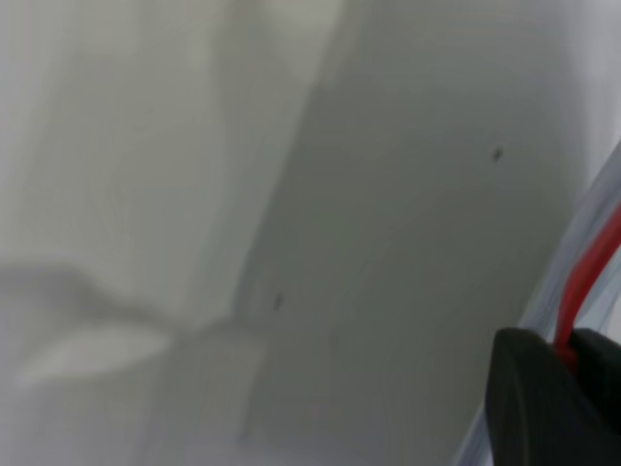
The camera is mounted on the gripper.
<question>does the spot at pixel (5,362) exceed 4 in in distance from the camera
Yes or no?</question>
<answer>yes</answer>
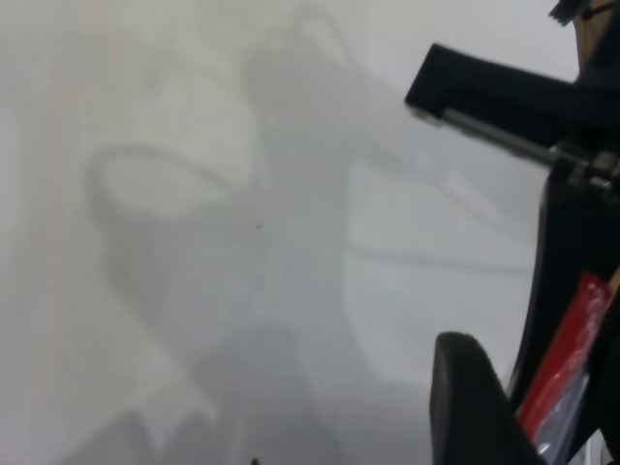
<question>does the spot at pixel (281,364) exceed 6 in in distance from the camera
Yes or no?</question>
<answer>yes</answer>
